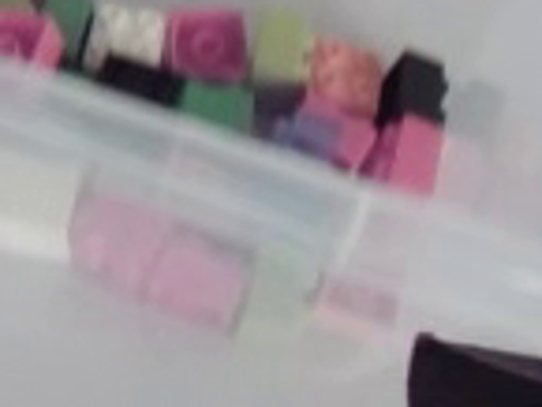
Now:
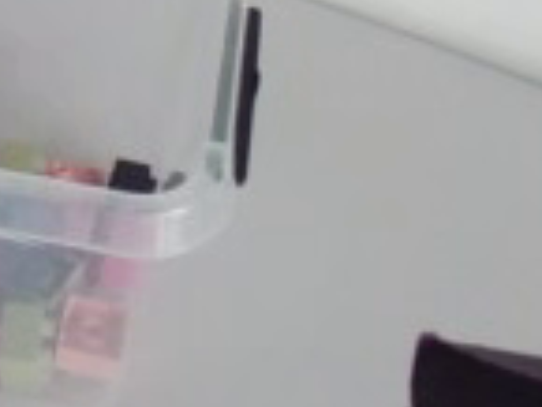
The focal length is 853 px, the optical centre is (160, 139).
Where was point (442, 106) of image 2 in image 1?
out of view
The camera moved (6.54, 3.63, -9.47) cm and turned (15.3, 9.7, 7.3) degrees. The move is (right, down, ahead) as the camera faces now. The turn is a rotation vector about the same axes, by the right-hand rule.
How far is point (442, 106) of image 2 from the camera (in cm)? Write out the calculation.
In image 1: out of view, so can't triangulate
Depth by eye ≈ 56.9 cm
